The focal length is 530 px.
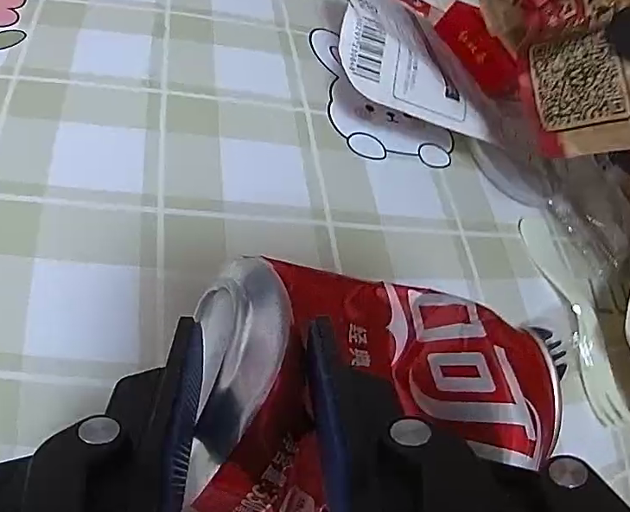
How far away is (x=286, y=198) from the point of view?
208 mm

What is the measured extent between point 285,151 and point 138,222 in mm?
72

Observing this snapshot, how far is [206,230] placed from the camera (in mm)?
187

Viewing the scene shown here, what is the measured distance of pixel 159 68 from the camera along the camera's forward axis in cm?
21.9

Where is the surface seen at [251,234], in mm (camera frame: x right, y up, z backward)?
(-23, 8, -193)

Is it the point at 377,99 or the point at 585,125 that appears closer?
the point at 585,125

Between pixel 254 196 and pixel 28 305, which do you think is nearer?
pixel 28 305

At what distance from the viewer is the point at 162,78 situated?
21.7 centimetres

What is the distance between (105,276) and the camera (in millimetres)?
163

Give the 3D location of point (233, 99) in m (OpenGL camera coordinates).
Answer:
(-0.035, 0.069, -0.225)

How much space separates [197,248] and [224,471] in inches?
3.95

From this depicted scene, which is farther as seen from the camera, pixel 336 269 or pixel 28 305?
pixel 336 269

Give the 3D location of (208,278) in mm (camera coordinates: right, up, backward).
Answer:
(-36, -8, -178)

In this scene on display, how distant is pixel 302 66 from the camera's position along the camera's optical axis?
10.02 inches

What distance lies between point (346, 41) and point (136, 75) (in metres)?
0.093

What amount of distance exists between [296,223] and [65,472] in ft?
0.486

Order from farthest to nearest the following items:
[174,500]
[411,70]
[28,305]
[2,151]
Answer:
[411,70]
[2,151]
[28,305]
[174,500]

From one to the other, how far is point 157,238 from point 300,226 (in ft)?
0.180

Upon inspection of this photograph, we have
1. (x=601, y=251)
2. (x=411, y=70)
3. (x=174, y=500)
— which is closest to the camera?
(x=174, y=500)

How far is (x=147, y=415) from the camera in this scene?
0.082 meters

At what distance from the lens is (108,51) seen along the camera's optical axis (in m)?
0.213

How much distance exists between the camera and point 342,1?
30.5cm

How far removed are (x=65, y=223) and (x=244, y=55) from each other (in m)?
0.127
